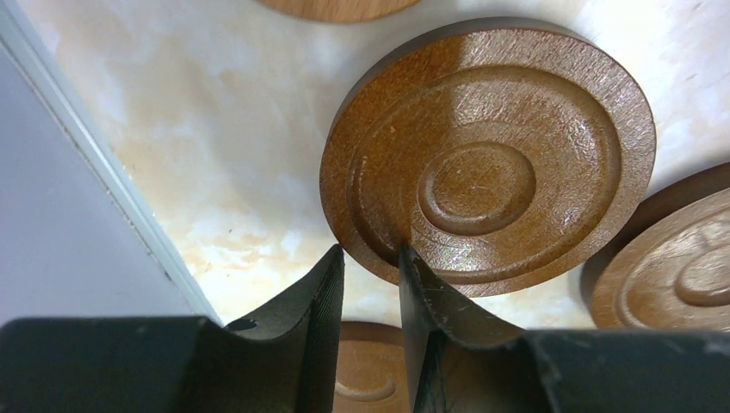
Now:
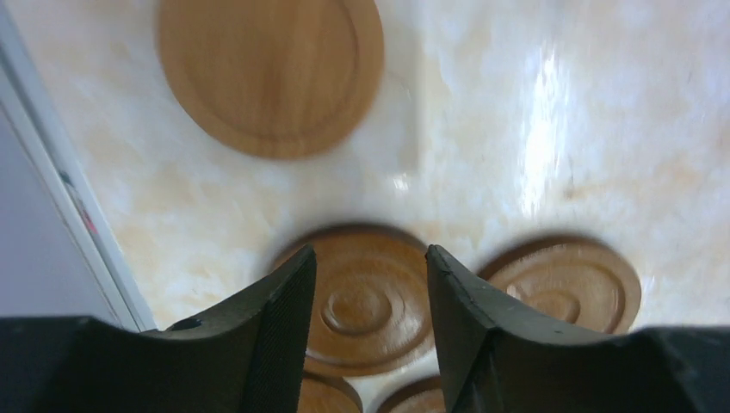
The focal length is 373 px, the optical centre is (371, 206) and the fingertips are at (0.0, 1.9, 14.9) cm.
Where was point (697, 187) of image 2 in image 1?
out of view
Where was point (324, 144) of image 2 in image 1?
out of view
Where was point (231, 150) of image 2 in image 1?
[263, 8]
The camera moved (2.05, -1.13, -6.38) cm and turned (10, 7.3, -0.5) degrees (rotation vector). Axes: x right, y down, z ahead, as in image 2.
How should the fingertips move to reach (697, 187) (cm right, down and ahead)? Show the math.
In image 1: out of view, so can't triangulate
Estimated depth ≈ 19.8 cm
Right of the camera ≈ 17.6 cm
Down from the camera ≈ -1.0 cm
Offset = (right, down, depth) - fingertips = (17.6, -1.0, 19.8) - (0.0, 1.9, 14.9) = (17.6, -2.9, 4.9) cm
Between the fingers? no
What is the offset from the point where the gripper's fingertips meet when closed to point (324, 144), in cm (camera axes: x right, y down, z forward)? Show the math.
In image 1: out of view, so can't triangulate
Estimated depth ≈ 16.7 cm
Right of the camera = (x - centre x) · depth / focal length = (324 - 371) · 16.7 / 373 = -2.1 cm
Down from the camera = (y - centre y) · depth / focal length = (144 - 206) · 16.7 / 373 = -2.8 cm
Offset = (right, down, depth) - fingertips = (-2.1, -2.8, 16.7) - (0.0, 1.9, 14.9) = (-2.1, -4.7, 1.8) cm
Between the fingers? no
